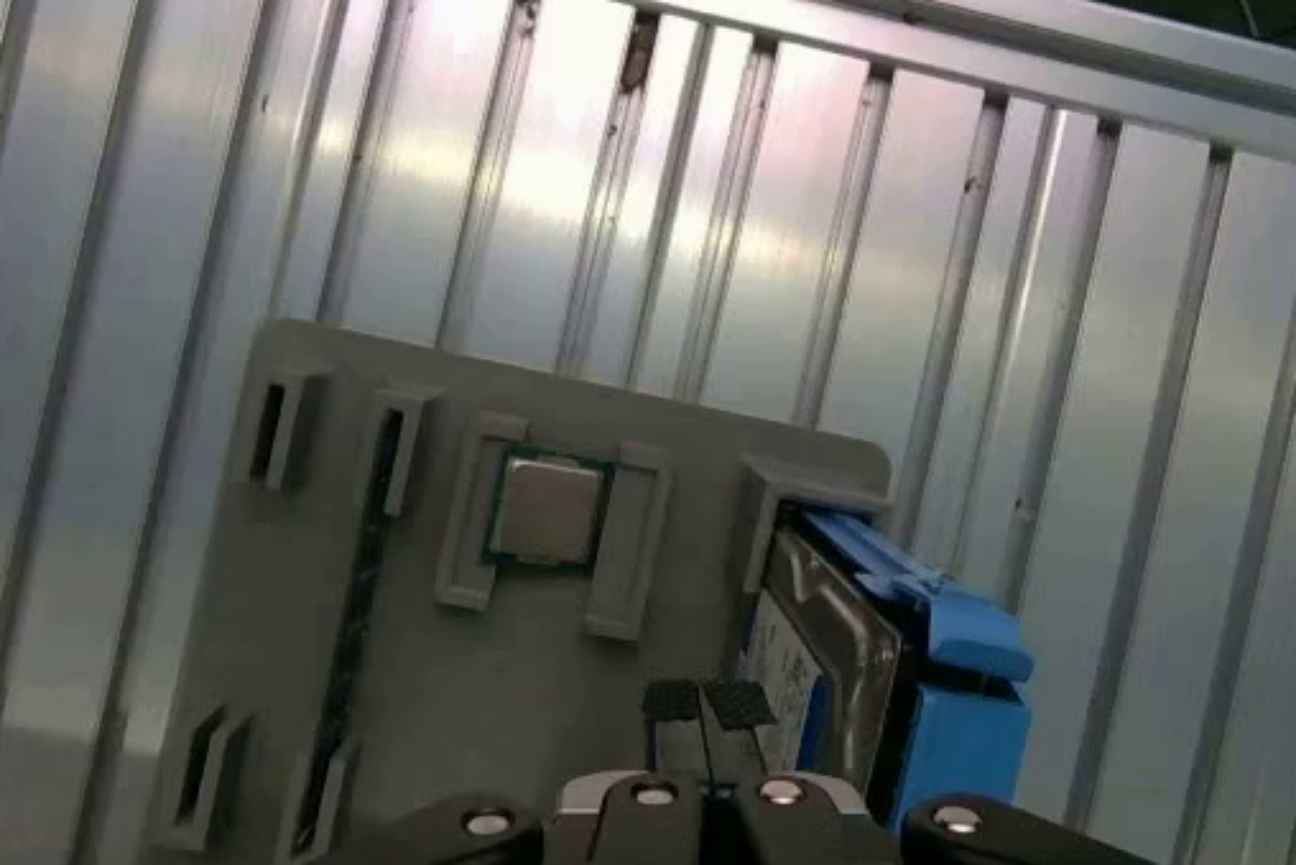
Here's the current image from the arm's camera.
Prompt: I'd like to know the width of the square silver processor chip. Reply in plain English.
Response: About 3.0 centimeters across.

